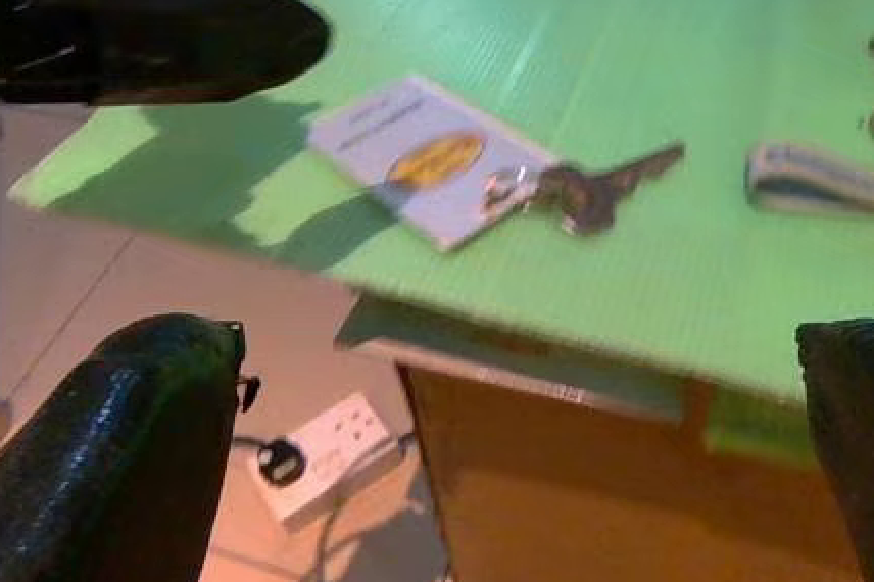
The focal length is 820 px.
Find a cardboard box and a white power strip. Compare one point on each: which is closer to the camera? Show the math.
Cardboard box: pixel (689, 529), depth ≈ 41.0 cm
White power strip: pixel (348, 444), depth ≈ 80.9 cm
Depths: 41.0 < 80.9
Answer: cardboard box
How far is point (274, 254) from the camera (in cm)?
24.4
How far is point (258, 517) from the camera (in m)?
0.794
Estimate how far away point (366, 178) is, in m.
0.260
